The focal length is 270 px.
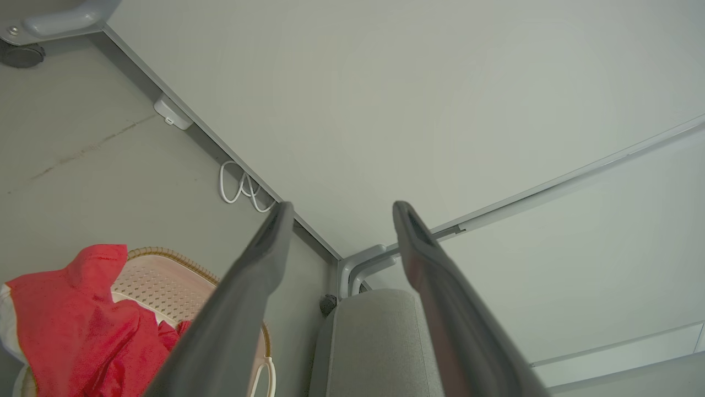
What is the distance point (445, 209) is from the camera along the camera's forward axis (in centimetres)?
83.2

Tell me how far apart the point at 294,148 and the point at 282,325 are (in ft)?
1.554

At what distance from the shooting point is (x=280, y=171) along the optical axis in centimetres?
76.3

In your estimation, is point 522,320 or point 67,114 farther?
point 522,320

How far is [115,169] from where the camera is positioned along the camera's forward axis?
517mm

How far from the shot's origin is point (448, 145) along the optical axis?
70.3 centimetres

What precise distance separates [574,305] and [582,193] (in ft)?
1.946

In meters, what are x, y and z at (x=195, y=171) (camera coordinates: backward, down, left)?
(-0.685, -0.051, 0.406)

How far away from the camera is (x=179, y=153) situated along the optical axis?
2.187 feet

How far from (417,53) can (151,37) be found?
580 mm

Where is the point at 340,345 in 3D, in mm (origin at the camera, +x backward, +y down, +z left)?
(-645, 372, 31)

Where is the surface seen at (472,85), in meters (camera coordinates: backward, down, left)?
(-0.610, -0.243, -0.272)

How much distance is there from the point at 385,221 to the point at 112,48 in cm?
85.8

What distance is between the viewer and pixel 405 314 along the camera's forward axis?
642 millimetres

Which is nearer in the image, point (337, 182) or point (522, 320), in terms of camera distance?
point (337, 182)

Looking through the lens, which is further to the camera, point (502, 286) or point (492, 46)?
point (502, 286)

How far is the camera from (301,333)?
752 mm

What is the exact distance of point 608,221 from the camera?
81.4 centimetres

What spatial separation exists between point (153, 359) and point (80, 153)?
398 millimetres

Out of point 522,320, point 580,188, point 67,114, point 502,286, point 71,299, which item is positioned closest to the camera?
point 71,299

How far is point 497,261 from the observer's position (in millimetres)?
952

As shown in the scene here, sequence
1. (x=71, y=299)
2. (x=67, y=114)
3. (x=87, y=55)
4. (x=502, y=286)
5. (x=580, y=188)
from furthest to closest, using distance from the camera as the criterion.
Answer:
1. (x=502, y=286)
2. (x=580, y=188)
3. (x=87, y=55)
4. (x=67, y=114)
5. (x=71, y=299)

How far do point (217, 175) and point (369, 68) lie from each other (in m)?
0.496
